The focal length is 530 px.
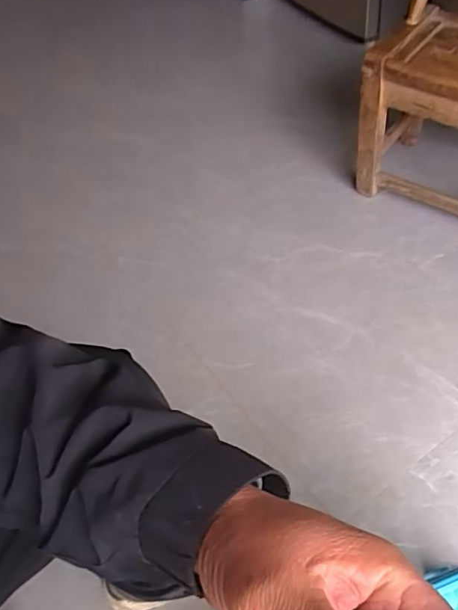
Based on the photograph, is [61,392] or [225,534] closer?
[225,534]

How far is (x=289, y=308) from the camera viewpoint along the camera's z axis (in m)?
1.126

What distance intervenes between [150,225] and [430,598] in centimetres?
125.3

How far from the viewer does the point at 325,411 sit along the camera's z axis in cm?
96.1

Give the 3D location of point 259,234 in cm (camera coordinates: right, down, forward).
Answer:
(8.6, -15.3, 129.9)

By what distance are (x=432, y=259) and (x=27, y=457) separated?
3.425 ft

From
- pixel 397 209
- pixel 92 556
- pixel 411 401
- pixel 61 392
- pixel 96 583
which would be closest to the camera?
pixel 92 556

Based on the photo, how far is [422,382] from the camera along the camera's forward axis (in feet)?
3.136

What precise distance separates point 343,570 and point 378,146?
1.141m

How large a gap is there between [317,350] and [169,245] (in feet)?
1.496

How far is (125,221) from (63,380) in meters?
1.115

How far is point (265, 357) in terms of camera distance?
1062 mm

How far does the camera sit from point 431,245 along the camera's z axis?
1167 millimetres

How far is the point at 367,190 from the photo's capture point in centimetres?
131.7

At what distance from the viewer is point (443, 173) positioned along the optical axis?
140.5 cm

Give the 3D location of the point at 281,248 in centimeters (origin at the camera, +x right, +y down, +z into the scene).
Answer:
(13.3, -11.9, 126.3)

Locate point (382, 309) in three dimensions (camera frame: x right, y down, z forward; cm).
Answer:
(32.7, 1.7, 108.5)

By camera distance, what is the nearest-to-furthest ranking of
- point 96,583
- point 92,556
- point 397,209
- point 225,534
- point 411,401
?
1. point 225,534
2. point 92,556
3. point 96,583
4. point 411,401
5. point 397,209

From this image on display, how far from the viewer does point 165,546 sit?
0.238 m

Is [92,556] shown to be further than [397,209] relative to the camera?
No

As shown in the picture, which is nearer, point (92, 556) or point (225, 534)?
point (225, 534)

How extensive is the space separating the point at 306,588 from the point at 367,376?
840 mm

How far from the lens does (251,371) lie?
1049 millimetres
